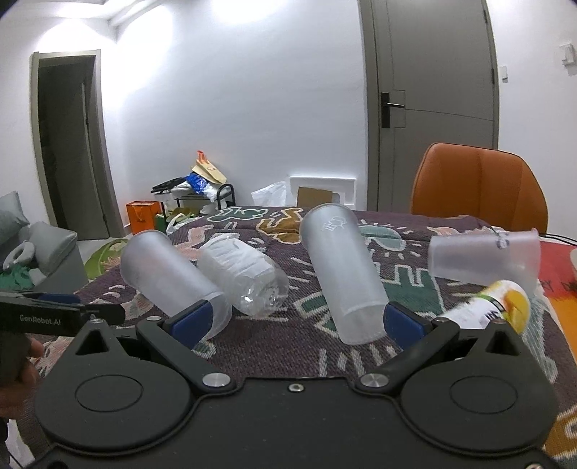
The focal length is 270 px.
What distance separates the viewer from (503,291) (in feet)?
0.60

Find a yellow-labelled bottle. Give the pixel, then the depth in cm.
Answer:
(493, 307), 17.0 cm

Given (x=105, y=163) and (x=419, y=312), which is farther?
(x=105, y=163)

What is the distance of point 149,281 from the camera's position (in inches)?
10.18

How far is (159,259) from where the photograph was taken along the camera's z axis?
27.1cm

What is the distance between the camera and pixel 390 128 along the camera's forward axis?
1.47 m

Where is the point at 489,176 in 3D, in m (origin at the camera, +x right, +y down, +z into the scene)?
(0.585, -0.189, 0.639)

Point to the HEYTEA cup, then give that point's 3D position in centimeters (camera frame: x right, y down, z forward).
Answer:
[170, 278], at (-12.9, 4.0, 25.2)

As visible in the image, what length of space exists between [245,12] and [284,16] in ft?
1.02

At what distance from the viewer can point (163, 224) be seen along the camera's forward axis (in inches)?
81.15

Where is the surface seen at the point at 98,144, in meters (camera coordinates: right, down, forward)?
(-1.898, -0.912, 1.960)

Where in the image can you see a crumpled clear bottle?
(245, 278)

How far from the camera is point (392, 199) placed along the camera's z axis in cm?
165.1

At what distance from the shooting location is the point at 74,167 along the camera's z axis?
2.05 meters

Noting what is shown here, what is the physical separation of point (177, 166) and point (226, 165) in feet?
1.62

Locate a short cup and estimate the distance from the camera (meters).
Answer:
[483,256], 0.265 meters

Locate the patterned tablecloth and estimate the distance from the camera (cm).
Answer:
(295, 346), 24.0 cm

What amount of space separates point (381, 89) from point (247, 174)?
3.599ft

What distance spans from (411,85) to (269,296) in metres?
1.60

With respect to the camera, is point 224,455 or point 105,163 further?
point 105,163

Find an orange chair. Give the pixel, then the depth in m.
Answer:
[479,184], 0.658 m

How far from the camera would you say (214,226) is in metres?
0.53

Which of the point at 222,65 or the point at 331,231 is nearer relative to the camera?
the point at 331,231
